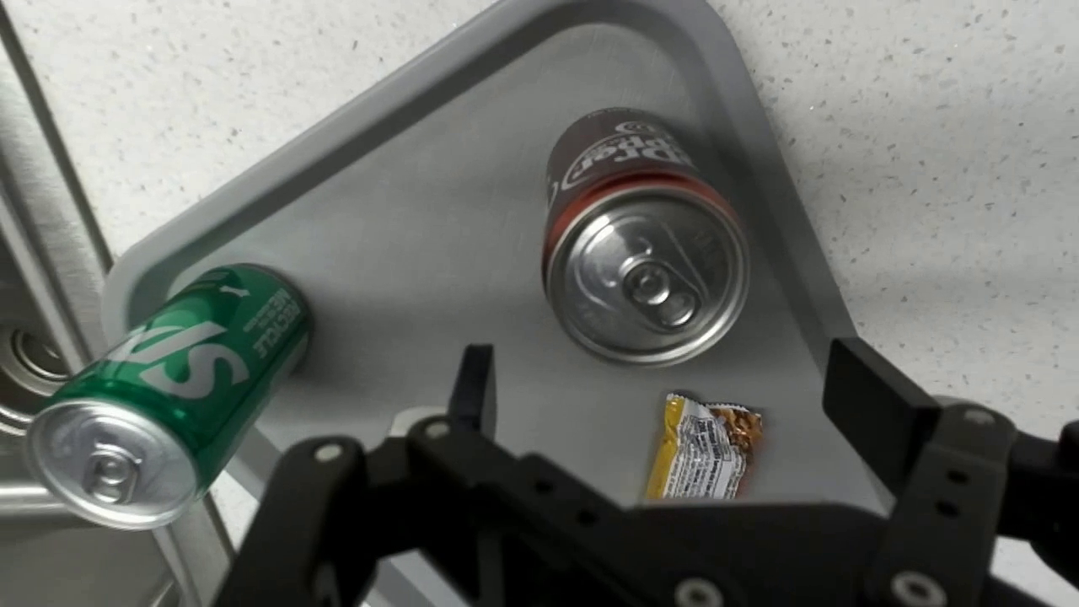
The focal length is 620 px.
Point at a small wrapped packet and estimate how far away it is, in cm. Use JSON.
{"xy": [707, 452], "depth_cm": 29.3}
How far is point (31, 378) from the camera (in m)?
0.31
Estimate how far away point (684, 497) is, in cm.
30.0
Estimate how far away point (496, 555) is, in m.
0.09
